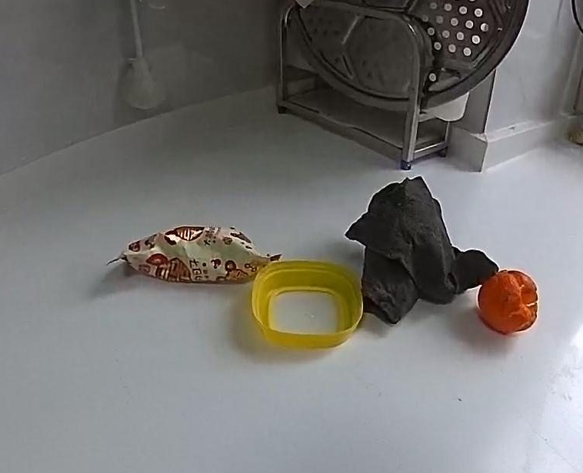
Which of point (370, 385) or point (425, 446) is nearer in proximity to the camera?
point (425, 446)

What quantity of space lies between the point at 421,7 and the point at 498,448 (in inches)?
16.07

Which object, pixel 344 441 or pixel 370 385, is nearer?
pixel 344 441

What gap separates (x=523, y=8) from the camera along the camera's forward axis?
0.353 m

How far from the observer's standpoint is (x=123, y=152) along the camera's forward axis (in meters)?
0.518

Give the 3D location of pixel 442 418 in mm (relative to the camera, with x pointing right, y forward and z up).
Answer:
(90, 250, -102)

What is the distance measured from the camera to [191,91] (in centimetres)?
54.9

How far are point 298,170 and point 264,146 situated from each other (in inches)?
2.80

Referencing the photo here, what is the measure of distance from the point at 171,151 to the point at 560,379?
18.00 inches

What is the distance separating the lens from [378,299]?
303 mm

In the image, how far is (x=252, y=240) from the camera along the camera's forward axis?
0.387 m

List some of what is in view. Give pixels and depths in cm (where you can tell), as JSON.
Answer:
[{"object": "metal rack", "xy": [407, 18], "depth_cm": 42.8}, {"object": "crumpled snack wrapper", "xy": [196, 255], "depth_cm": 33.1}, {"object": "dark grey rag", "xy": [407, 249], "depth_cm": 31.1}, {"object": "white counter", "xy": [184, 456], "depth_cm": 22.6}, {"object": "yellow plastic lid ring", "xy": [305, 312]}, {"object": "orange peel", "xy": [508, 300], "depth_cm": 28.9}]

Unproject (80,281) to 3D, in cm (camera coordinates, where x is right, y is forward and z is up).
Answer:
(-16.6, 34.5, -3.0)

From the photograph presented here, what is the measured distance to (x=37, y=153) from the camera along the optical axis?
0.454 meters

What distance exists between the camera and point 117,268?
14.07 inches

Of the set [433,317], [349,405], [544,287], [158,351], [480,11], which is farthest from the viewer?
[480,11]

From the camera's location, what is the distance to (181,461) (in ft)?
0.732

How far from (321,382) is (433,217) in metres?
0.142
